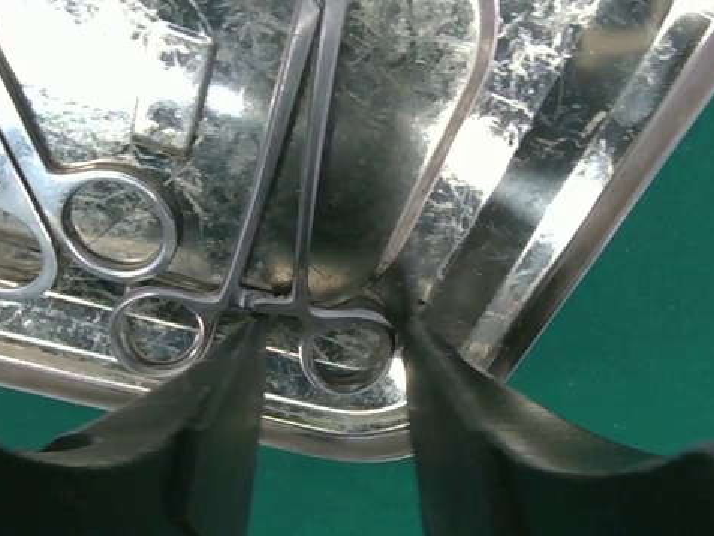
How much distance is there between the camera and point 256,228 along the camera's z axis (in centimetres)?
13.1

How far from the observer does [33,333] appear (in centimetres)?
14.3

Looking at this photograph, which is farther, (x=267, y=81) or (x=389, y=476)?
(x=389, y=476)

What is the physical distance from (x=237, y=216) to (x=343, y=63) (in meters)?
0.040

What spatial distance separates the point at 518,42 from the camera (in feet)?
0.366

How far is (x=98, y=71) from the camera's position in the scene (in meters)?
0.109

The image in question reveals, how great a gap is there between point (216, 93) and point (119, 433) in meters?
0.067

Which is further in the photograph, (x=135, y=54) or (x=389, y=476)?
(x=389, y=476)

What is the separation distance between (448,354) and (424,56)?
2.27 inches

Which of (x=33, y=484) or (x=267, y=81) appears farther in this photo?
(x=267, y=81)

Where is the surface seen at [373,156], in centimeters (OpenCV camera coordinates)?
(0.3, -2.3, 12.3)

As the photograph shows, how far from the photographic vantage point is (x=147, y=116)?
115mm

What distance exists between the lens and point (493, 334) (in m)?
0.151

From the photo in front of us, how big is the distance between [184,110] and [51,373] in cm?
8.0

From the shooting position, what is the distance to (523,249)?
13.7 cm

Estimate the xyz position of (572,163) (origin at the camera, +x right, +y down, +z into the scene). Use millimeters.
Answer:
(46, -22, 126)

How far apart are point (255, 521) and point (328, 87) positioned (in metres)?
0.144

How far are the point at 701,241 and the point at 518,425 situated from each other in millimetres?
88

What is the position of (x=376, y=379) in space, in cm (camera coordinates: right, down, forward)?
(0.5, 2.9, 15.5)

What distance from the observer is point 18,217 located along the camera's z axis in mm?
124

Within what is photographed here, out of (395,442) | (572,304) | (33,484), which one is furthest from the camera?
(395,442)

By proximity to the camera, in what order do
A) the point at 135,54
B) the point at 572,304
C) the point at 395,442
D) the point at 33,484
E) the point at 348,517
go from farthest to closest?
the point at 348,517 > the point at 395,442 > the point at 572,304 > the point at 135,54 > the point at 33,484

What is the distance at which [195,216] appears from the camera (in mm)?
128
